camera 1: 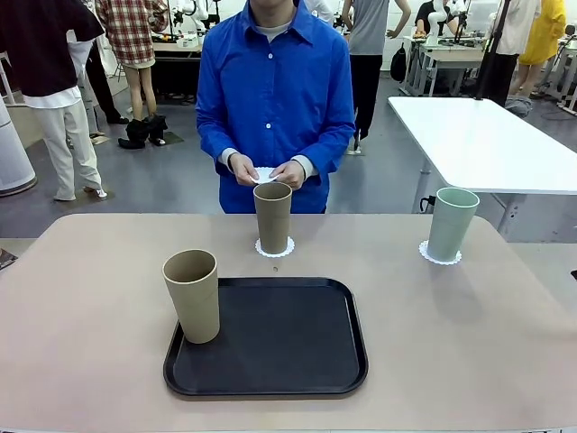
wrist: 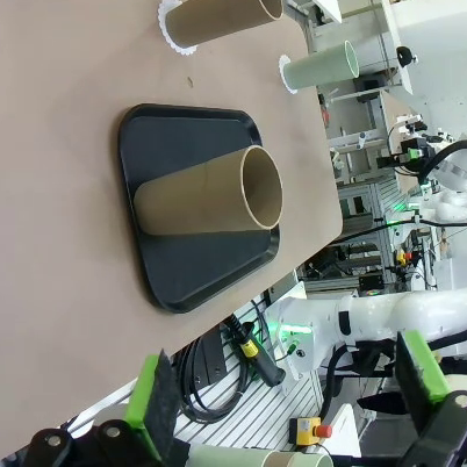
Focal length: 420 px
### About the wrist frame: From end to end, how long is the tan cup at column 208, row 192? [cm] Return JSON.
{"value_cm": 16.9}

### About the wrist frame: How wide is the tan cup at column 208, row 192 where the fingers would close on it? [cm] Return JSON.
{"value_cm": 7.5}

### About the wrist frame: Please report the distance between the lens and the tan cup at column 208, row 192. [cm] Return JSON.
{"value_cm": 41.0}

